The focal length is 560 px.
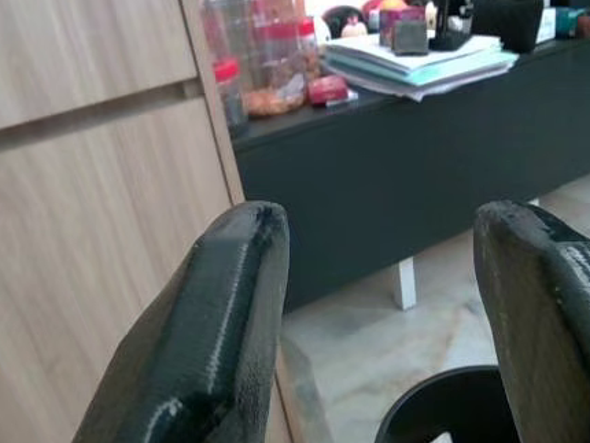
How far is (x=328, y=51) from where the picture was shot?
1.08 meters

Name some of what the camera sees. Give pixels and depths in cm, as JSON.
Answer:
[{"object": "bin", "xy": [446, 438], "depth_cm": 78.2}]

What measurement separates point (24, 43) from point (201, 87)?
0.17 meters

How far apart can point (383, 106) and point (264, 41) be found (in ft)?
0.74

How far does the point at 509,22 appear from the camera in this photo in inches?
40.74

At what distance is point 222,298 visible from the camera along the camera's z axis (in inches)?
2.68

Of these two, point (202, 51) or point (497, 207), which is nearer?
point (497, 207)

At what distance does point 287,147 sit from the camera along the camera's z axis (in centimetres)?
88.5

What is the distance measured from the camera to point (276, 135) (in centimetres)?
87.5

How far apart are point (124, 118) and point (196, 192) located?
0.392ft

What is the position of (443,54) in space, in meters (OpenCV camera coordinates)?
(0.258, -0.291, 0.926)

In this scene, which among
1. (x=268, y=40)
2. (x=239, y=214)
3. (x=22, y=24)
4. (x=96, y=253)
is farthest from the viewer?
(x=268, y=40)

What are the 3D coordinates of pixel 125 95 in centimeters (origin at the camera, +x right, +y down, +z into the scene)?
(-17.8, -13.4, 59.2)

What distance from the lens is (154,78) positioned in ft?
1.95

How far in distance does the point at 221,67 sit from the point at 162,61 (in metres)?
0.27

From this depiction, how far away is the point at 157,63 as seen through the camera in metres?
0.59

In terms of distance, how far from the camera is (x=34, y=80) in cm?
55.0

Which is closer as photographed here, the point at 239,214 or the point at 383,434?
the point at 239,214
